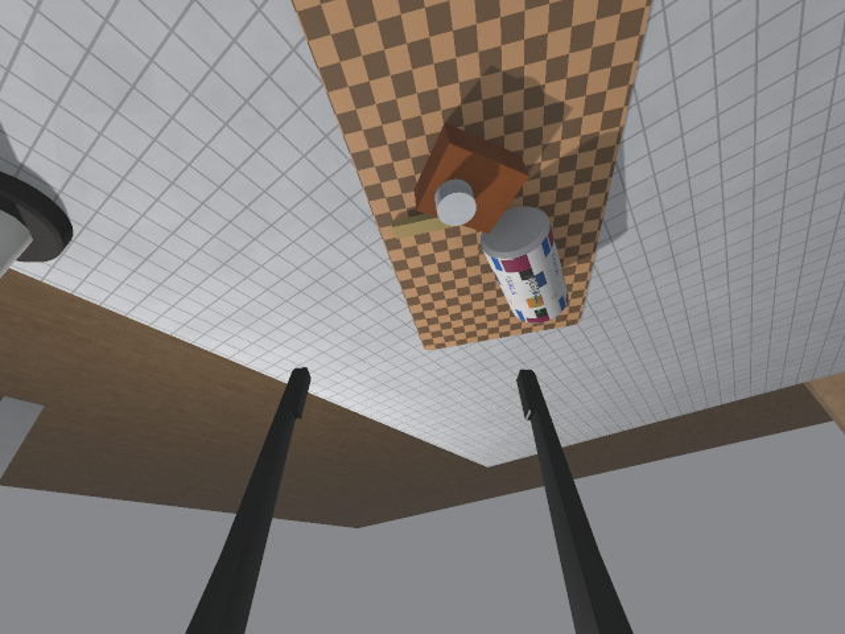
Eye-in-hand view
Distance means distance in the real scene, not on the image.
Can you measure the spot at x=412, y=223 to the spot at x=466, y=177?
About 7.9 cm.
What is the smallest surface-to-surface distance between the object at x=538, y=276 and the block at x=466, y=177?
About 0.5 cm.
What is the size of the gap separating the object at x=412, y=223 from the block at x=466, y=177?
About 0.4 cm.
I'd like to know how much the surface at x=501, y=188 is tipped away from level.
About 0 degrees.
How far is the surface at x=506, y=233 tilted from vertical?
About 0 degrees.
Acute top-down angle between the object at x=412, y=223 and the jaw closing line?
About 13 degrees.
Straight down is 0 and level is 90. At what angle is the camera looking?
About 52 degrees.
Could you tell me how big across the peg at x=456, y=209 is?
About 3.2 cm.
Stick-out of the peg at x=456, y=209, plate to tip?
About 1.9 cm.
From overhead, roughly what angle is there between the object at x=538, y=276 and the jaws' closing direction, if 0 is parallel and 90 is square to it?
About 63 degrees.
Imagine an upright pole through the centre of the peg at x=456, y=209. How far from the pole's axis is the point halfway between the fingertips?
About 7.4 cm.
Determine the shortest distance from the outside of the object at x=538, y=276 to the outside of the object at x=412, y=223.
About 2.5 cm.
